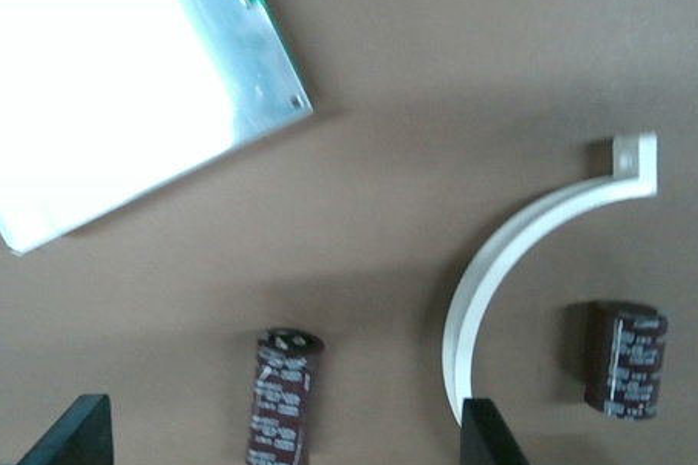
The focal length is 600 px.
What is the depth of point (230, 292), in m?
0.275
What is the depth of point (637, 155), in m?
0.247
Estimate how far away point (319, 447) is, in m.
0.288
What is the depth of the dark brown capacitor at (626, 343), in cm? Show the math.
Physical size: about 5.0 cm
Endpoints: (621, 417), (630, 303)
Size in pixels = sqrt((630 - 621)^2 + (417 - 303)^2) = 114 px
Distance from the camera = focal length * physical size / size in pixels = 600 * 5.0 / 114 = 26.3 cm
